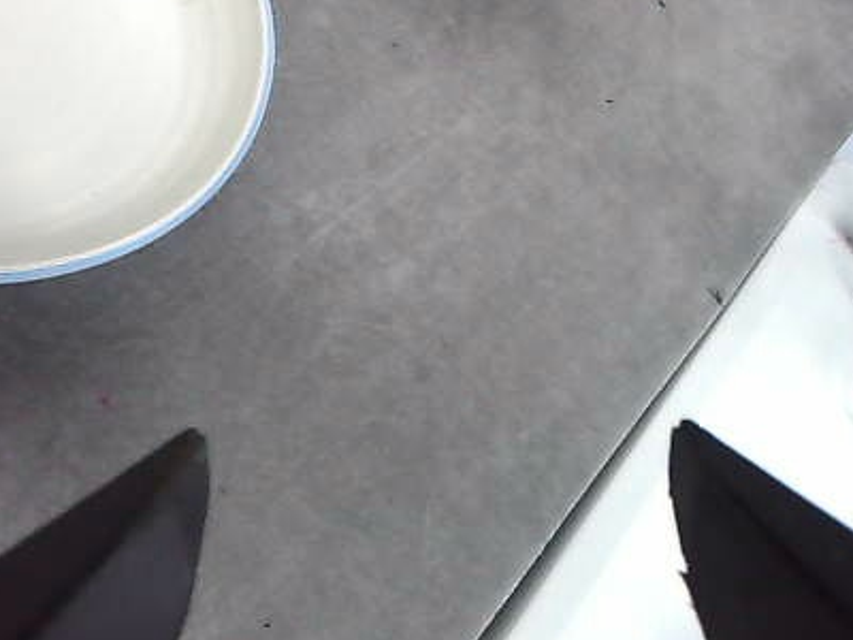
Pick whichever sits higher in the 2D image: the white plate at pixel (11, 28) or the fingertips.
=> the white plate at pixel (11, 28)
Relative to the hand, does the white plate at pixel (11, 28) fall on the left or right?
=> left
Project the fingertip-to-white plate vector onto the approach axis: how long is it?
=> 9 inches
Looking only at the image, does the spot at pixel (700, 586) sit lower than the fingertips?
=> yes
